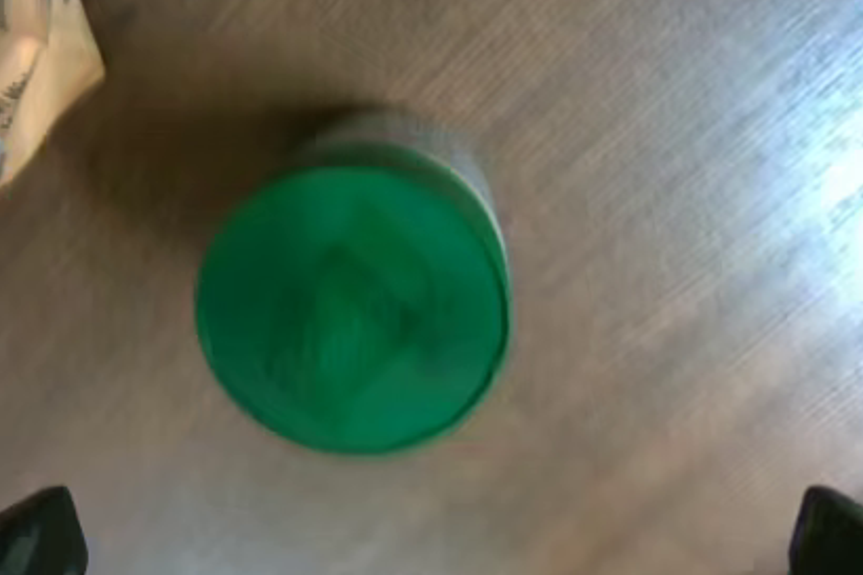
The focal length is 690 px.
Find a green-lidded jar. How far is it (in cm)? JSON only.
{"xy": [354, 283], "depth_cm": 13.8}
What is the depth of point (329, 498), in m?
0.259
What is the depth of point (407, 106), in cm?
20.8
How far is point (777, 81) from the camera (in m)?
0.205
